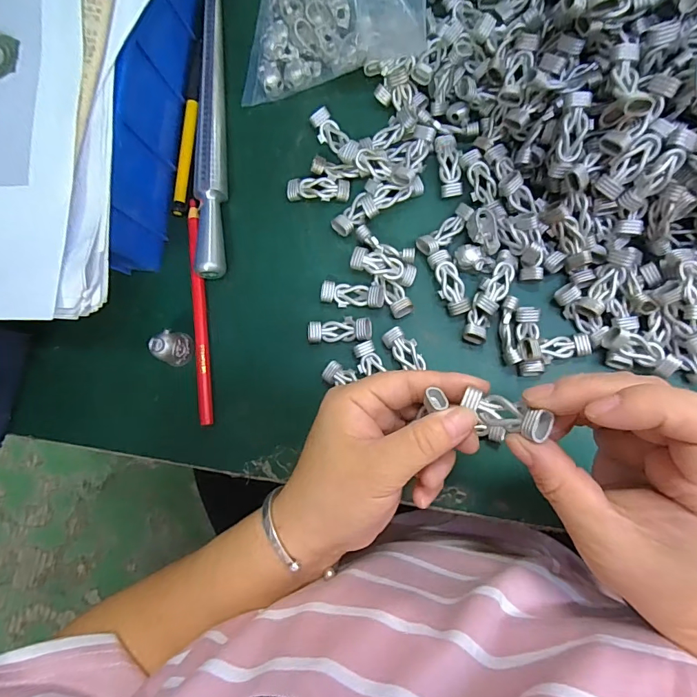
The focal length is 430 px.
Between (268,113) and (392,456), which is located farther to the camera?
(268,113)

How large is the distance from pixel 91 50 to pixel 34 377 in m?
0.237

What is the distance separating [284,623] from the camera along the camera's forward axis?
0.632 ft

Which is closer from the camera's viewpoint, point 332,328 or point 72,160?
point 72,160

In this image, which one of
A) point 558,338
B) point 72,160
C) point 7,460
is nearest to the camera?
point 72,160

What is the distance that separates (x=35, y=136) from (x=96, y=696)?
28.9cm

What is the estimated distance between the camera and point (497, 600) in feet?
0.732

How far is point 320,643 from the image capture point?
0.590 ft

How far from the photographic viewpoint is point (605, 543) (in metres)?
0.177

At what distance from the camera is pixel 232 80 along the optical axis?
337mm

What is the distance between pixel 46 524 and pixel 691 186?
149.7 centimetres

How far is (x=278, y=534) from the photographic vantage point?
0.220 metres

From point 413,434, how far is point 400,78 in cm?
24.7

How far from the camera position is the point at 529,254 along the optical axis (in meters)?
0.280

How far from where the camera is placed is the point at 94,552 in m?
1.124

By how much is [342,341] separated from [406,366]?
0.049 metres

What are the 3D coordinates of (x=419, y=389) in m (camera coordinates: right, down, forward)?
(0.037, 0.022, 0.226)

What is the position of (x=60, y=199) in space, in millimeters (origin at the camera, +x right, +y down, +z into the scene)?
(-157, -81, 232)

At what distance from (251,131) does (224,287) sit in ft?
0.406

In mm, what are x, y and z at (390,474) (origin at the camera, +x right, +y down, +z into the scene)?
(20, 60, 203)

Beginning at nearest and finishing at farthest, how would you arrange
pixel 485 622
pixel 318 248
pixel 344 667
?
pixel 344 667
pixel 485 622
pixel 318 248

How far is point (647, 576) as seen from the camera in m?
0.173
